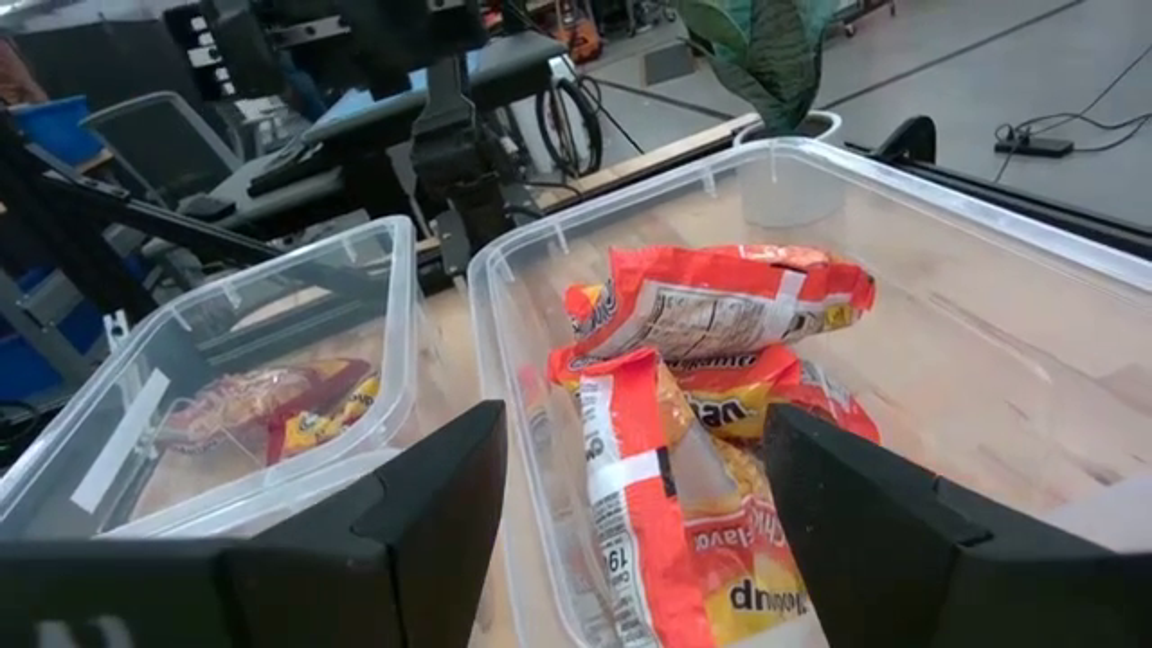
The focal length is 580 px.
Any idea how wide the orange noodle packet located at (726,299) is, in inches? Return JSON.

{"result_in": 1.7}

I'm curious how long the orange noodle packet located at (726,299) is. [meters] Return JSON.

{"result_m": 0.153}

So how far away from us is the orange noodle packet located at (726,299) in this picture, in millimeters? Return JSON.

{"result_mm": 219}

